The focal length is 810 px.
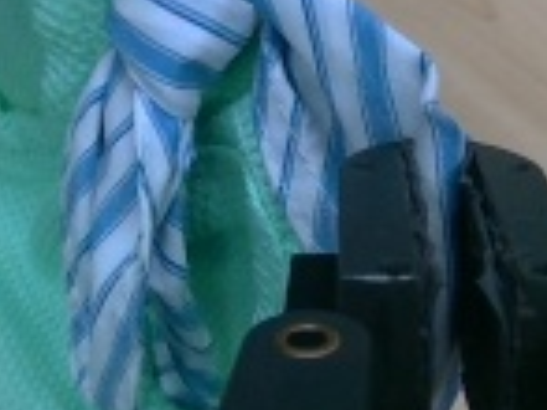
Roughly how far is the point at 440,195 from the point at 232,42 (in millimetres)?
31

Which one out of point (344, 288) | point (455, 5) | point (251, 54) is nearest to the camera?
point (344, 288)

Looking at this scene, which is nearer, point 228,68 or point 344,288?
point 344,288

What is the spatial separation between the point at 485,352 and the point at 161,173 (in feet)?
0.145

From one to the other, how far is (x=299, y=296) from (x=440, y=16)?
7.60 inches

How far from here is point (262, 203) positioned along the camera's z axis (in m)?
0.101

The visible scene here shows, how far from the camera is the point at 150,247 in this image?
0.100m

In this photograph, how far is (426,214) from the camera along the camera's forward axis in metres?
0.091

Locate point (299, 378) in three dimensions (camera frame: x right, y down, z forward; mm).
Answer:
(2, 14, 66)

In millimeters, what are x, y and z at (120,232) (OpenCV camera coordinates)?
(-18, 3, 98)

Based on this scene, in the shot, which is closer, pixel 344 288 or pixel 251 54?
pixel 344 288

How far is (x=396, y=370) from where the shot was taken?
0.076m

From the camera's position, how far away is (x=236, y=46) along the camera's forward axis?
0.100 meters

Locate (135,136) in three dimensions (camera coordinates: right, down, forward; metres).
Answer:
(-0.017, -0.009, 0.101)

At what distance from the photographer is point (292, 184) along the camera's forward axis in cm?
10.0

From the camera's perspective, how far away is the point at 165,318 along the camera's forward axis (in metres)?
0.109

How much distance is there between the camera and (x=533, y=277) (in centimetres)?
7.3

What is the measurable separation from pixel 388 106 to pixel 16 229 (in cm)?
12.7

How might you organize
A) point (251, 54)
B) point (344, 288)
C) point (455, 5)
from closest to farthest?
point (344, 288), point (251, 54), point (455, 5)

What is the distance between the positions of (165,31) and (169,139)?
0.013 meters

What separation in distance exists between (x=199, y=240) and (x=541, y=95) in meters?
0.167

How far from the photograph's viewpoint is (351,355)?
6.7 cm
